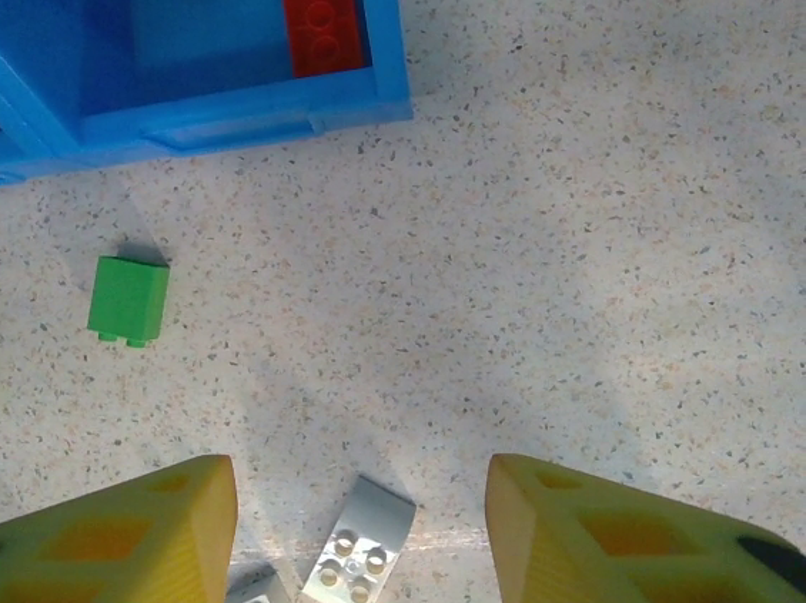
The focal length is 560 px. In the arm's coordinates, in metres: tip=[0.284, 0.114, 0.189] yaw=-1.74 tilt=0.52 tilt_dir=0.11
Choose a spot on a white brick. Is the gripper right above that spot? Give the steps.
White brick: pixel (360, 558)
Where the gripper would land: (414, 361)
Gap right in the picture: about -0.024 m
Gap up in the picture: about -0.088 m
Picture right, in the arm's axes = (cos(yaw), sin(yaw)) = (cos(-1.74), sin(-1.74)) = (-0.168, -0.986)
Picture up, in the arm's axes = (-sin(yaw), cos(yaw)) = (0.986, -0.168)
Move = gap right * picture right + gap up * picture up = -0.024 * (-0.168, -0.986) + (-0.088) * (0.986, -0.168) = (-0.083, 0.038) m
Goal = tip + move = (0.284, 0.114) + (-0.083, 0.038) = (0.201, 0.152) m
Length of the move = sqrt((-0.083)^2 + 0.038^2) = 0.091 m
Lined up (within 0.02 m)? 0.091 >= 0.02, so no
